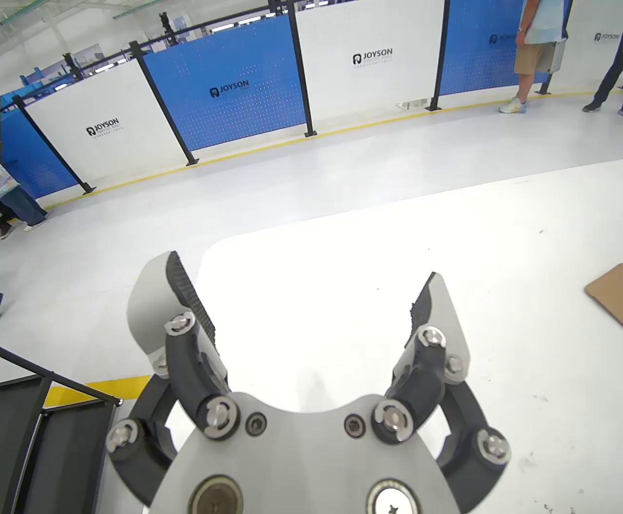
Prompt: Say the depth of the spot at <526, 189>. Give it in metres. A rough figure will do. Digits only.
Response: 0.4

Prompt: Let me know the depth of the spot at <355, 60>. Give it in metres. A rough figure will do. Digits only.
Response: 2.2

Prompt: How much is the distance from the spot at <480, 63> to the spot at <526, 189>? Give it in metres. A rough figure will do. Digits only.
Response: 3.1

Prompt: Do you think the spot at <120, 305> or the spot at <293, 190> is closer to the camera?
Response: spot at <120, 305>

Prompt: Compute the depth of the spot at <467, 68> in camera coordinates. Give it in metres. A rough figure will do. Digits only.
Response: 2.3

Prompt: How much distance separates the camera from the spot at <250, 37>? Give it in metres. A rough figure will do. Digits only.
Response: 2.0

